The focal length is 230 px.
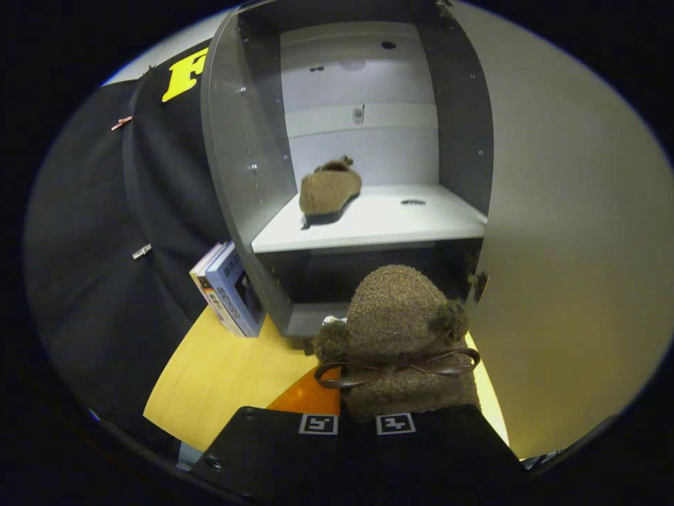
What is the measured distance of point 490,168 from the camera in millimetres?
245

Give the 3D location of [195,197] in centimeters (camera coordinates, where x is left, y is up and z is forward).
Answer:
(53.9, 24.1, 73.0)

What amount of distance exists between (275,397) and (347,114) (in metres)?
0.713

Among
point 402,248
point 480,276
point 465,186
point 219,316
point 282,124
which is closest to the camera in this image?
point 480,276

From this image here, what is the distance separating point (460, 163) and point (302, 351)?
576mm

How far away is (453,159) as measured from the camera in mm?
366

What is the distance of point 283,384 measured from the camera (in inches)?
16.56

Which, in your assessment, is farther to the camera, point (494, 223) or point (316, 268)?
point (316, 268)

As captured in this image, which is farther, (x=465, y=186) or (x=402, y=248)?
(x=402, y=248)

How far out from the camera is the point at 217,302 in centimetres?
50.0

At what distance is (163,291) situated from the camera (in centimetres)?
83.6

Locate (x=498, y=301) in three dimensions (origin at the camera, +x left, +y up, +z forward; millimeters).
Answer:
(-206, -70, 238)

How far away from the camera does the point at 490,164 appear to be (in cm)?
24.1

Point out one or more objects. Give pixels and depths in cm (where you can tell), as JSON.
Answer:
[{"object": "open shoe cabinet", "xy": [241, 176], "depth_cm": 29.6}, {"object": "table", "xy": [220, 372], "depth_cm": 45.4}, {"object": "open door", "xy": [571, 246]}, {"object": "shelf", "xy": [389, 221], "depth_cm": 30.7}]

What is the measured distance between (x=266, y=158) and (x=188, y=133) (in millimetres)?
588

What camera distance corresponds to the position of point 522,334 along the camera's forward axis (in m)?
0.179

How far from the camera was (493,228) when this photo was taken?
24.3 centimetres

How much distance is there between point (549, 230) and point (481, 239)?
148mm
